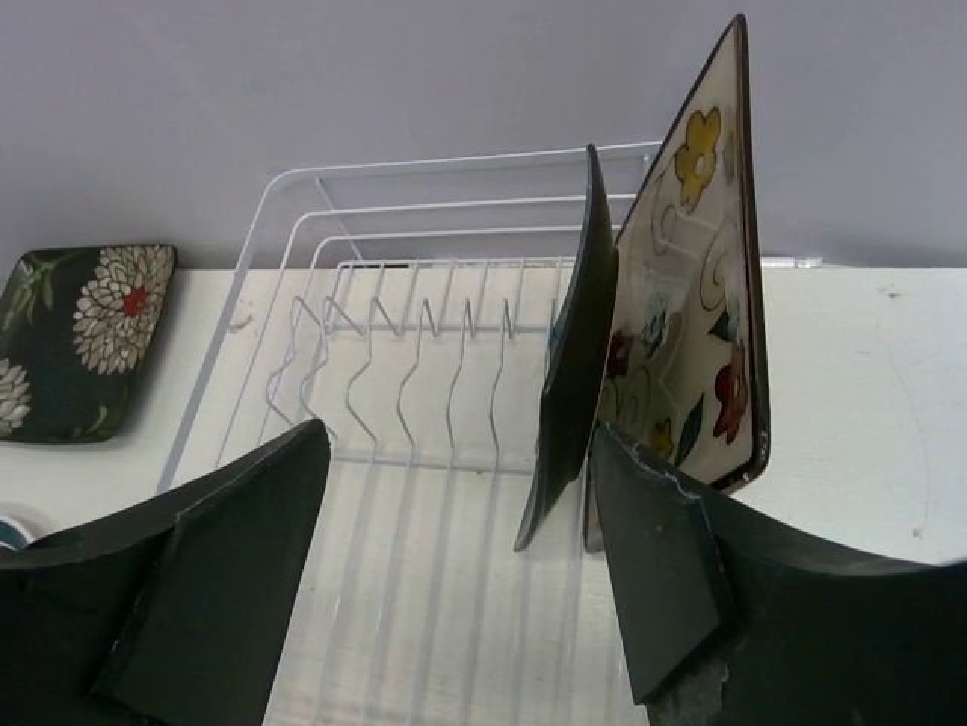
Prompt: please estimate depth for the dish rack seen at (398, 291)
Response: Somewhere near 0.492 m.

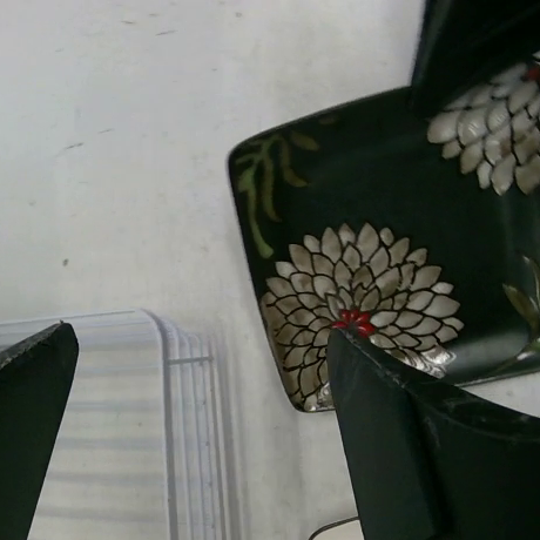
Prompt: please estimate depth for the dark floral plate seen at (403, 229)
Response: Somewhere near 0.299 m.

